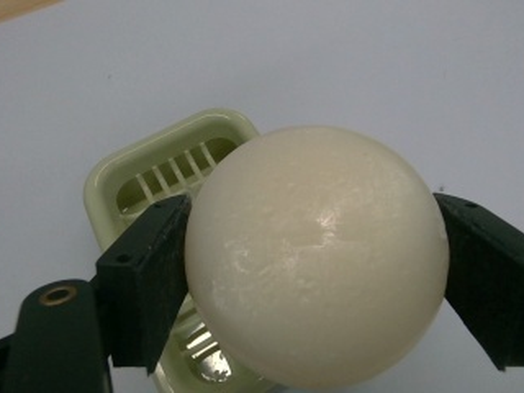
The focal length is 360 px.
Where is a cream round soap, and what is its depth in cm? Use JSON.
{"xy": [318, 252], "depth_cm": 7.2}
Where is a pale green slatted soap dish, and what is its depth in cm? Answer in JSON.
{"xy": [161, 167], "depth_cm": 17.6}
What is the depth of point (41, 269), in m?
0.177
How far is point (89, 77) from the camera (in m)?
0.229
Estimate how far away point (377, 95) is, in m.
0.216
